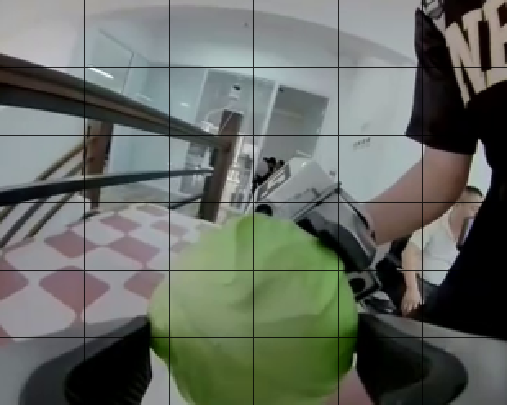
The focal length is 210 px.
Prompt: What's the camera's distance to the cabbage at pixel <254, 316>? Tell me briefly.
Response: Somewhere near 6.2 cm.

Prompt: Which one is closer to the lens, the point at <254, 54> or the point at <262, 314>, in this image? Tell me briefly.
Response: Closer: the point at <262, 314>

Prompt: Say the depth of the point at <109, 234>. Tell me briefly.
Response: Its depth is about 36.5 cm.

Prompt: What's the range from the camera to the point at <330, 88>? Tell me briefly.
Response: 332.3 cm from the camera.

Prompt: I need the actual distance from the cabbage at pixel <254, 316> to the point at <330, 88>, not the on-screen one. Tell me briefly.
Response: About 404.8 cm.

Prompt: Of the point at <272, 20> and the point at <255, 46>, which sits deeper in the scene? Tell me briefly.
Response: That would be the point at <255, 46>.

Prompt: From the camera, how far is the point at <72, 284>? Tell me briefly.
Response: 21.3 cm.

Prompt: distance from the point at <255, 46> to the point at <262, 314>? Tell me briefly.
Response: 414.7 cm

